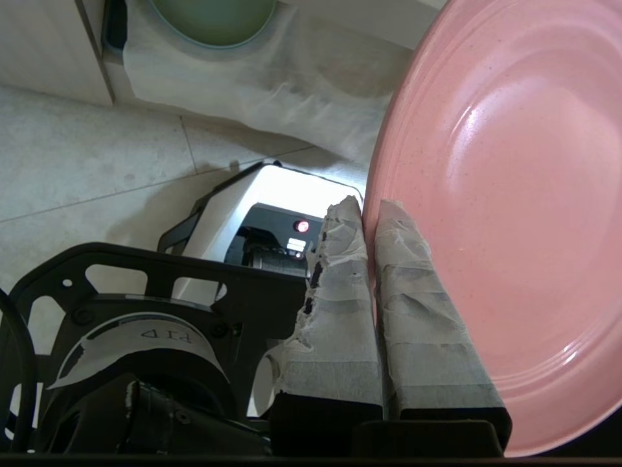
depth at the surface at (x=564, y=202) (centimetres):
17.9
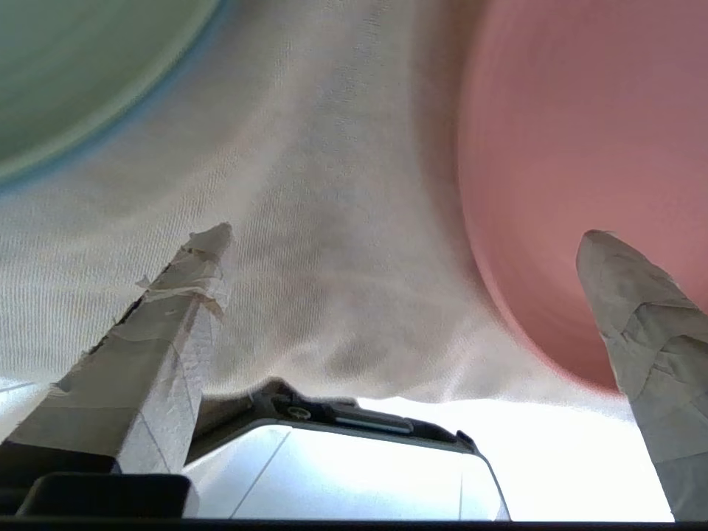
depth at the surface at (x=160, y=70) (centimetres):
10.6
